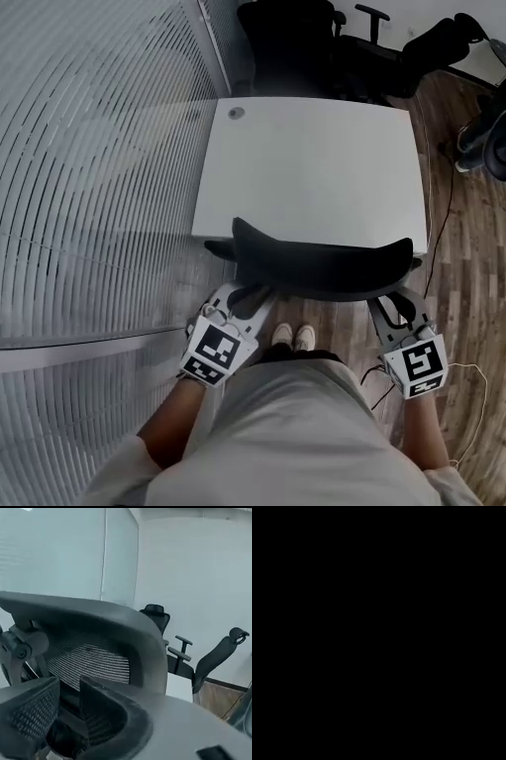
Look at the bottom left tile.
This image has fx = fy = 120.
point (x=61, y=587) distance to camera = 615mm
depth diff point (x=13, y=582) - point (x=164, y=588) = -1718mm
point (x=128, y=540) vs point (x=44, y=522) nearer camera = point (x=44, y=522)
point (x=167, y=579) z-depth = 2007mm
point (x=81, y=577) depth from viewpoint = 763mm
